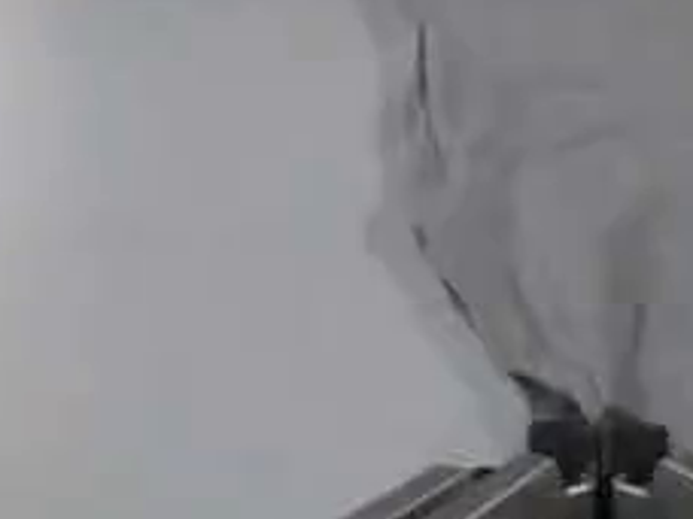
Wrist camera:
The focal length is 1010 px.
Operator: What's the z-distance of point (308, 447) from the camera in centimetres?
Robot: 22.8 cm
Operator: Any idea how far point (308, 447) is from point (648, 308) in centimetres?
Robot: 9.6 cm
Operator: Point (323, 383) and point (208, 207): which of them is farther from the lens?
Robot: Point (208, 207)
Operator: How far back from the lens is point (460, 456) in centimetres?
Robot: 22.4 cm
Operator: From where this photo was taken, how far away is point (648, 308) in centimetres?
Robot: 25.7 cm
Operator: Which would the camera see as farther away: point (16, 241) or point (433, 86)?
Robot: Point (433, 86)
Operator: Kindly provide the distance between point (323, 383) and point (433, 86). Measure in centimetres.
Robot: 15.7 cm
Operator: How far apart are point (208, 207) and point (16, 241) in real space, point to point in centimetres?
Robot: 5.1 cm
